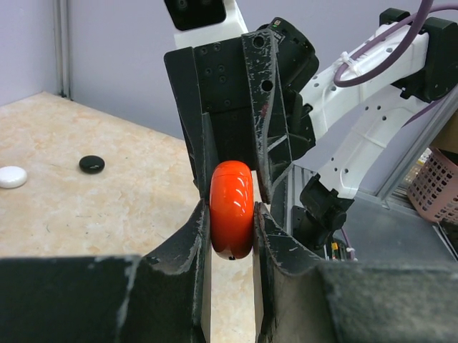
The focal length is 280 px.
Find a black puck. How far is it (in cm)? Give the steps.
Position in the image: (92, 163)
Edges: (79, 164), (104, 164)
Size in the image = 104 - 79 = 25 px
Actual size: about 4.9 cm
Depth = focal length * actual size / size in the image = 280 * 4.9 / 25 = 54.9 cm
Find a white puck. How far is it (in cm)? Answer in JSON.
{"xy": [13, 177], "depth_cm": 48.7}
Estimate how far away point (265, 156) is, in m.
0.16
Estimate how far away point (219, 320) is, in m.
0.41
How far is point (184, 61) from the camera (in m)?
0.19
